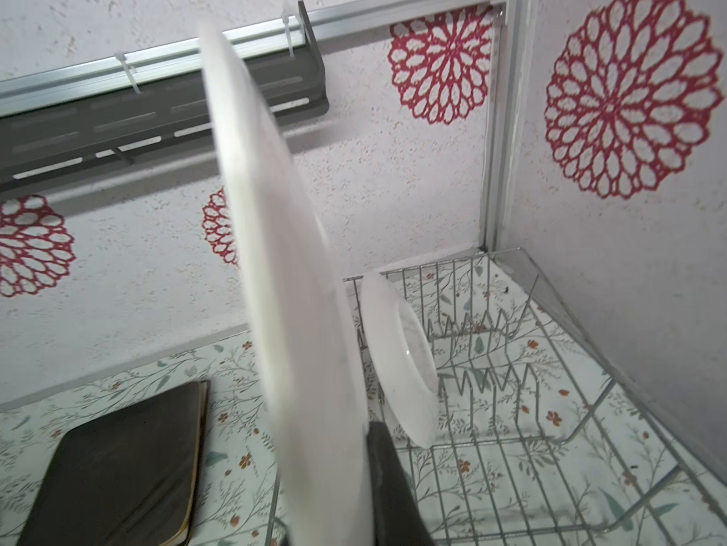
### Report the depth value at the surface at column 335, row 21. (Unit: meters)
0.388

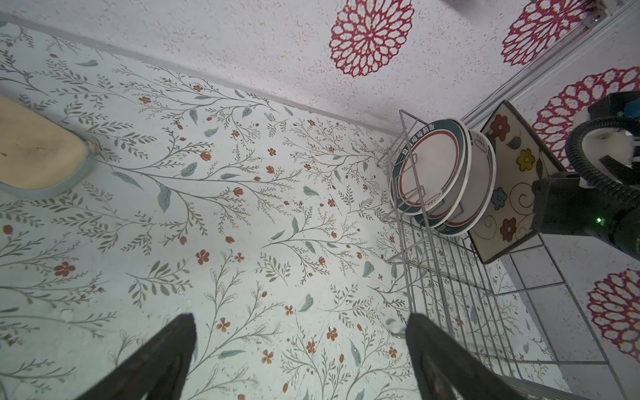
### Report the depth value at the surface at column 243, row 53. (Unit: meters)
0.452

